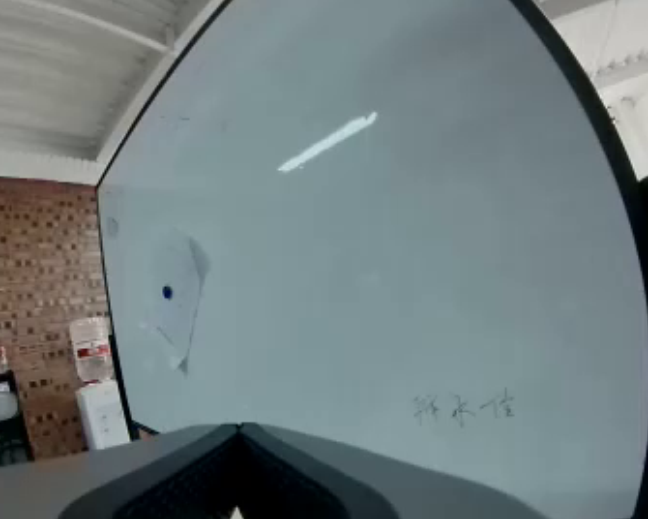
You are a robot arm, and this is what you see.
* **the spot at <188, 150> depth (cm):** 49.8
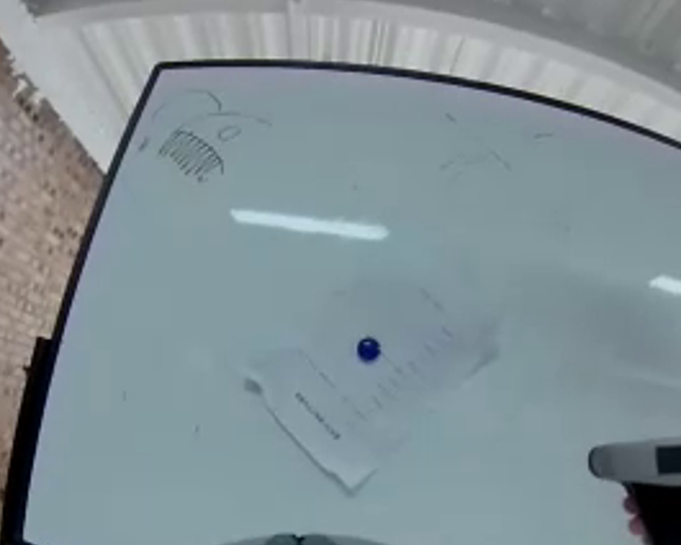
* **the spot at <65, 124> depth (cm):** 199.5
